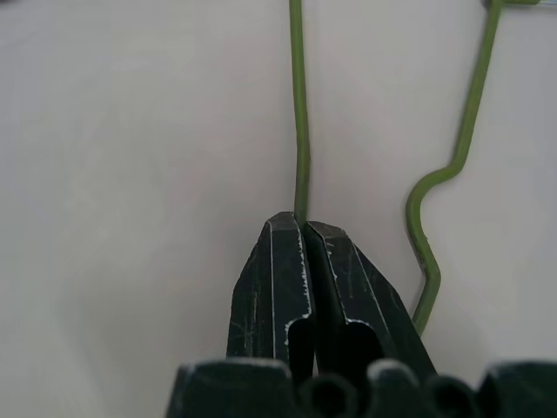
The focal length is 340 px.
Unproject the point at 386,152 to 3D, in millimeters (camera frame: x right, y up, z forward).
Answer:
(38, 18, 115)

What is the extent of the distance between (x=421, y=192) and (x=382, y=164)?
0.051 ft

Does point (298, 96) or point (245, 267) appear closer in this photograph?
point (245, 267)

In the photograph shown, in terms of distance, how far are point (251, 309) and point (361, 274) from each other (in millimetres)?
22

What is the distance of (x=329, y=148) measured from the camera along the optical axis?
4.43 inches

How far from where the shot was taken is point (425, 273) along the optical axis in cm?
10.6

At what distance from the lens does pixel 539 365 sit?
0.175ft

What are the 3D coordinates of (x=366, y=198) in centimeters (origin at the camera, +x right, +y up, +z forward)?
(3.0, 0.3, 11.0)

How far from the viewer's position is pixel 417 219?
10.9 cm

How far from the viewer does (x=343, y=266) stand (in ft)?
0.223

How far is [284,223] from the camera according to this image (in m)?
0.081

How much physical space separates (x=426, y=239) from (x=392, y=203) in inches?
0.59

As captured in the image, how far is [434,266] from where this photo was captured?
4.10 inches

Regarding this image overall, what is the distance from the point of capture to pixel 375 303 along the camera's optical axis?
62 mm

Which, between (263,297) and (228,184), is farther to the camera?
(228,184)

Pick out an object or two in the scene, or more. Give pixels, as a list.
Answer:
- thin olive-grey wire hanger [300,131]

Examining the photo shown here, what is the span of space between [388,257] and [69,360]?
9.8 centimetres
